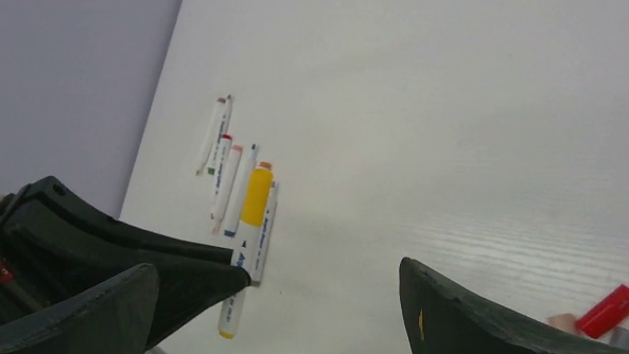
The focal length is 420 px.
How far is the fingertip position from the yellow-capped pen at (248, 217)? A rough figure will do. The straight-line distance between the gripper tips and the yellow-capped pen at (248, 217) is 10 centimeters.
